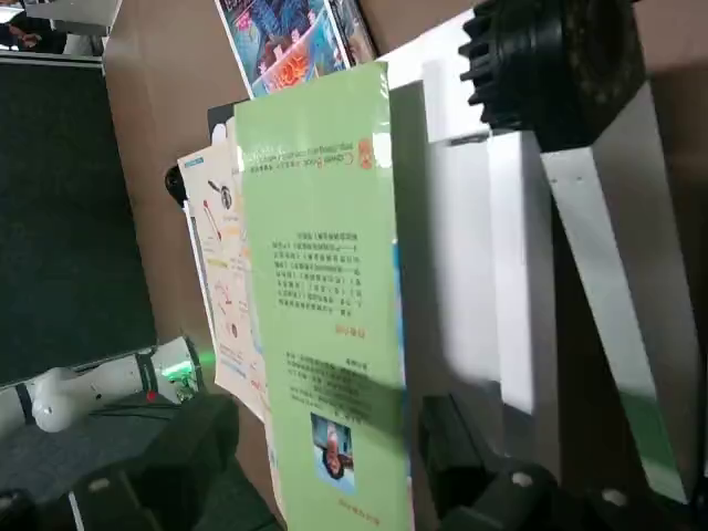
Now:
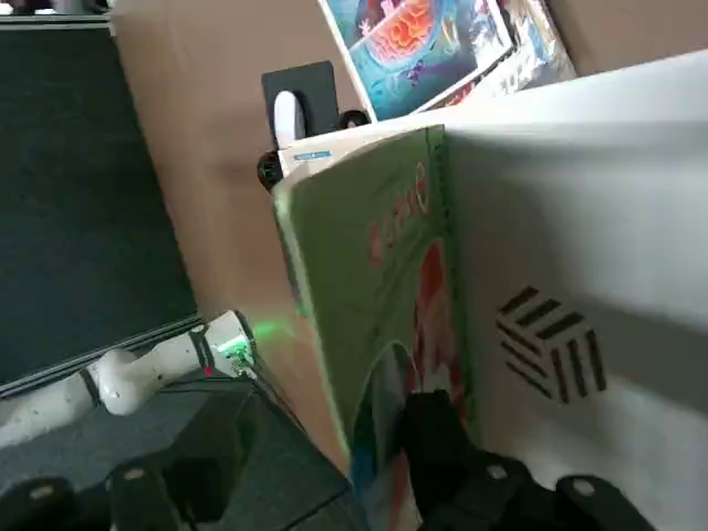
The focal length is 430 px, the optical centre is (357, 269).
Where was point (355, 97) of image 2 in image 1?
hidden
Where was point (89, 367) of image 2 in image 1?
[27, 382]
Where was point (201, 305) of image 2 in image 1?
[160, 333]
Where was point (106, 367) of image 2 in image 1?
[44, 382]
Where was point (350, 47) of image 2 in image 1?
[251, 83]
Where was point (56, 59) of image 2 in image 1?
[48, 91]
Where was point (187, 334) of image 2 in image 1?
[134, 356]
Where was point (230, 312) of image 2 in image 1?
[181, 338]
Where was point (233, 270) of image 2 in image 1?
[186, 295]
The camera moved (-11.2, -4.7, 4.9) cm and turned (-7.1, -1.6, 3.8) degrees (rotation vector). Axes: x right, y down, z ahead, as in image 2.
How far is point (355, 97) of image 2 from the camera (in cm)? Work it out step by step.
In image 1: hidden, so can't triangulate
Depth ≈ 47.7 cm
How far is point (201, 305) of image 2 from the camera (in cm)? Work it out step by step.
In image 1: (160, 333)
Lens distortion: small
With the camera's turn undone = (160, 333) rotated by (7.1, 1.6, -3.8) degrees = (179, 291)
Shift in x = 179 - 201 = -22 px
Pixels from centre = 179 - 357 = -178 px
Depth = (focal length × move right - pixels from centre × move ahead) / shift = (430 × (-11.2) - (-178) × 4.9) / (-22) = (-4816 - (-872.2)) / (-22) = -3943.8 / (-22) = 179.3 cm
